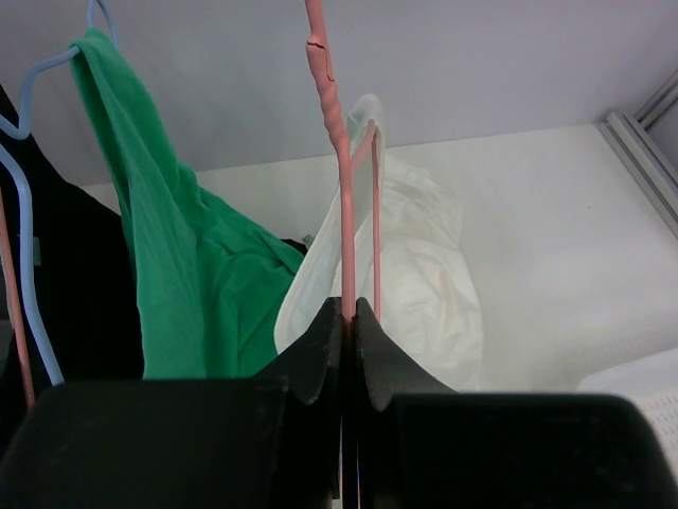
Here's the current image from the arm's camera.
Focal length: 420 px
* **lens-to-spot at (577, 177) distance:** 70.3 cm
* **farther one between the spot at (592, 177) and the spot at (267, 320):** The spot at (592, 177)
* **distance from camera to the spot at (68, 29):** 42.5 cm
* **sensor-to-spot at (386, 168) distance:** 67.7 cm
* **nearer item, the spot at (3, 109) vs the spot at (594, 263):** The spot at (3, 109)
